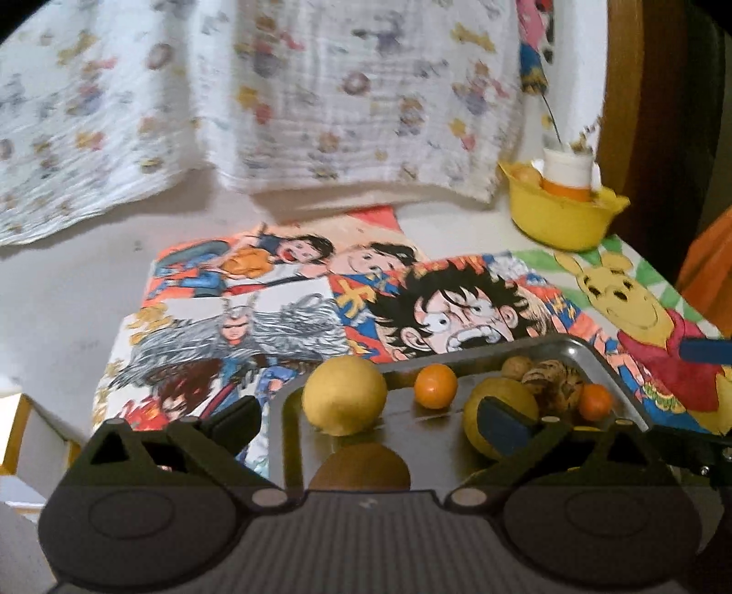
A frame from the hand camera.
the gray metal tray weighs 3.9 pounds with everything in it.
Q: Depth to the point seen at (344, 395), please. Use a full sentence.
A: The point seen at (344, 395) sits 8.6 inches from the camera.
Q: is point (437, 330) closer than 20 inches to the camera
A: yes
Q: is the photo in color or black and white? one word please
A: color
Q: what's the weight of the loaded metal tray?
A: 3.9 pounds
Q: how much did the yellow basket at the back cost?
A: i can't tell what the yellow basket cost from a photo.
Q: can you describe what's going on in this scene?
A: a black gripper is reaching toward a dark metal tray holding several round, fruit-like items. the tray sits on a surface covered in colorful cartoon pictures. behind it there's a white patterned cloth hanging down and a yellow basket with a white and orange container in it.
